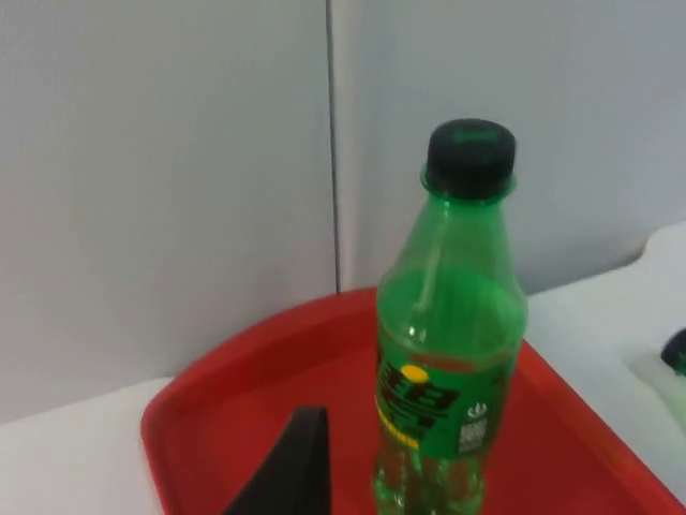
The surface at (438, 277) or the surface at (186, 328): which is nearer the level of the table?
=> the surface at (186, 328)
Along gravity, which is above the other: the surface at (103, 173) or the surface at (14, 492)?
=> the surface at (103, 173)
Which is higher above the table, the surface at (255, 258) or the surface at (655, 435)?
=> the surface at (255, 258)
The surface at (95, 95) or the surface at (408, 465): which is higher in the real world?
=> the surface at (95, 95)
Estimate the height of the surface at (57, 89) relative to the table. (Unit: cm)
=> approximately 21.3 cm
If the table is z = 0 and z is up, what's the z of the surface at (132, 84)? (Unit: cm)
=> approximately 20.9 cm
